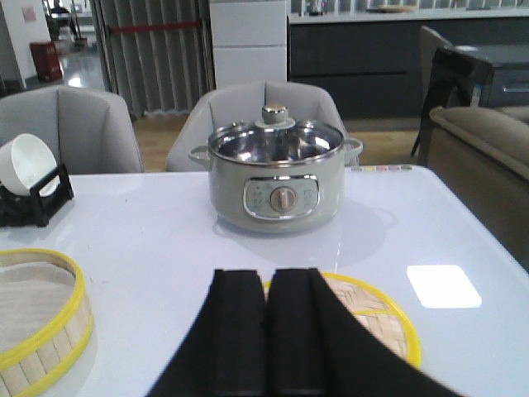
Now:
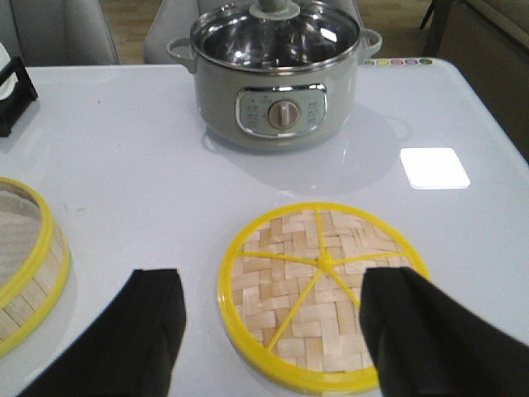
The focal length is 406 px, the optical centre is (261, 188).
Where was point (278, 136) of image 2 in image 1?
[280, 218]
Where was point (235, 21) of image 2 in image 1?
[244, 134]
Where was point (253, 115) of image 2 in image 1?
[257, 200]
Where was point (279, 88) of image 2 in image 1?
[279, 178]
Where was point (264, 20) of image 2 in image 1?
[266, 129]
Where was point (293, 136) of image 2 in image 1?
[292, 219]
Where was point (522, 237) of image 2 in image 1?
[501, 302]
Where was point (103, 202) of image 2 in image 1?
[125, 276]
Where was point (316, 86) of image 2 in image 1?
[310, 176]
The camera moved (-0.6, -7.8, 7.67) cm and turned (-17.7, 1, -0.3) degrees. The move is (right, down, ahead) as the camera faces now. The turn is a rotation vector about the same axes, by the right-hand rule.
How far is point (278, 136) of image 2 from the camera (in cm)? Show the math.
In image 1: (280, 218)
Lens distortion: small
With the camera's turn undone = (280, 218) rotated by (17.7, -1, 0.3) degrees = (273, 91)
Parallax in y = 91 - 136 = -45 px
Pixels from centre = 91 - 188 = -97 px
Depth = (focal length * move down - pixels from centre * move ahead) / parallax = (406 * (-7.8) - (-97) * 7.67) / (-45) = (-3166.8 - (-743.99)) / (-45) = -2422.81 / (-45) = 53.8 cm
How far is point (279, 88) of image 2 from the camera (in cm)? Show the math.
In image 1: (279, 178)
Lens distortion: small
With the camera's turn undone = (279, 178) rotated by (17.7, -1, 0.3) degrees = (273, 47)
Parallax in y = 47 - 88 = -41 px
Pixels from centre = 47 - 188 = -141 px
Depth = (focal length * move down - pixels from centre * move ahead) / parallax = (406 * (-7.8) - (-141) * 7.67) / (-41) = (-3166.8 - (-1081.47)) / (-41) = -2085.33 / (-41) = 50.9 cm
